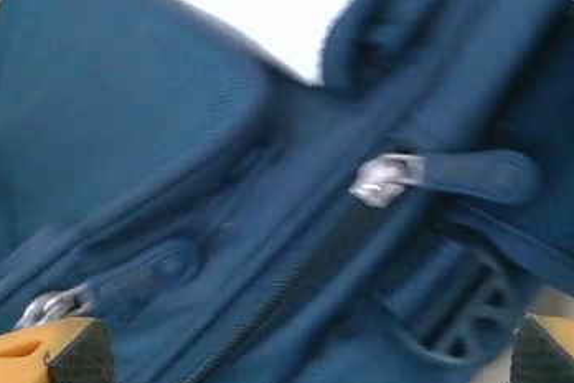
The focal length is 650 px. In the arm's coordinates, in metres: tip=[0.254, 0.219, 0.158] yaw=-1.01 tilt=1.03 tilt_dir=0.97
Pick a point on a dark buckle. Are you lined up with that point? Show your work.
Dark buckle: pixel (461, 316)
Spot straight below the gripper: (451, 377)
Gap right in the picture ≈ -0.011 m
Gap up in the picture ≈ 0.018 m
Picture right, in the arm's axes = (cos(yaw), sin(yaw)) = (cos(-1.01), sin(-1.01)) = (0.532, -0.847)
Picture up, in the arm's axes = (-sin(yaw), cos(yaw)) = (0.847, 0.532)
Move = gap right × picture right + gap up × picture up = -0.011 × (0.532, -0.847) + 0.018 × (0.847, 0.532) = (0.009, 0.019) m
Goal = tip + move = (0.254, 0.219) + (0.009, 0.019) = (0.263, 0.238) m
Distance to move = √(0.009² + 0.019²) = 0.021 m
Lined up (within 0.02 m)? 0.021 ≥ 0.02, so no
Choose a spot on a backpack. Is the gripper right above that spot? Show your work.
Backpack: pixel (279, 118)
Spot straight below the gripper: (451, 377)
Gap right in the picture ≈ -0.052 m
Gap up in the picture ≈ 0.077 m
Picture right, in the arm's axes = (cos(yaw), sin(yaw)) = (cos(-1.01), sin(-1.01)) = (0.532, -0.847)
Picture up, in the arm's axes = (-sin(yaw), cos(yaw)) = (0.847, 0.532)
Move = gap right × picture right + gap up × picture up = -0.052 × (0.532, -0.847) + 0.077 × (0.847, 0.532) = (0.038, 0.085) m
Goal = tip + move = (0.254, 0.219) + (0.038, 0.085) = (0.292, 0.304) m
Distance to move = √(0.038² + 0.085²) = 0.093 m
Lined up (within 0.02 m)? 0.093 ≥ 0.02, so no
